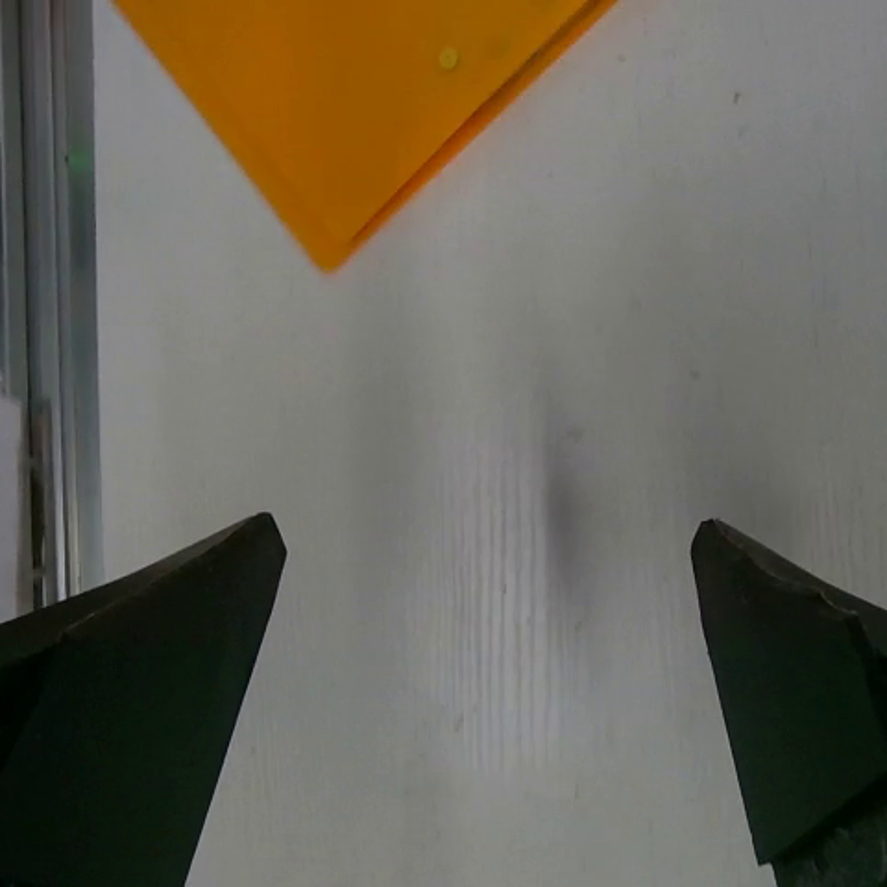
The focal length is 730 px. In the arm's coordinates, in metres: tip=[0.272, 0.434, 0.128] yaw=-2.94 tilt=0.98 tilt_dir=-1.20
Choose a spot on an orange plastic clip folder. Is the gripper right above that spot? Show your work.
Orange plastic clip folder: pixel (340, 102)
Spot straight below the gripper: (573, 522)
Gap right in the image ≈ -0.088 m
Gap up in the image ≈ 0.159 m
Image right, in the arm's axes = (cos(yaw), sin(yaw)) = (cos(-2.94), sin(-2.94)) = (-0.980, -0.200)
Image up, in the arm's axes = (-sin(yaw), cos(yaw)) = (0.200, -0.980)
Move = gap right · image right + gap up · image up = -0.088 · (-0.980, -0.200) + 0.159 · (0.200, -0.980) = (0.118, -0.138) m
Target = tip + move = (0.272, 0.434) + (0.118, -0.138) = (0.390, 0.296) m
Length of the move = √(0.118² + (-0.138)²) = 0.182 m
Lined up (within 0.02 m)? 0.182 ≥ 0.02, so no
